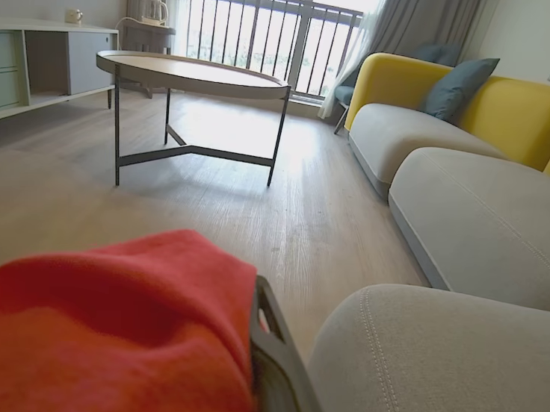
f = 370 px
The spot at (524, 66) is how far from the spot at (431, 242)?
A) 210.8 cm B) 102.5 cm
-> A) 210.8 cm
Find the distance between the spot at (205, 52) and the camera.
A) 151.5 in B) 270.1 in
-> A) 151.5 in
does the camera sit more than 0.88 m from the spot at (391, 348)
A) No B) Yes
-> A) No
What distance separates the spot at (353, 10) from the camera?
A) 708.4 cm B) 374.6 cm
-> B) 374.6 cm
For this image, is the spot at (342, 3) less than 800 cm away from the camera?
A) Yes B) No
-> A) Yes
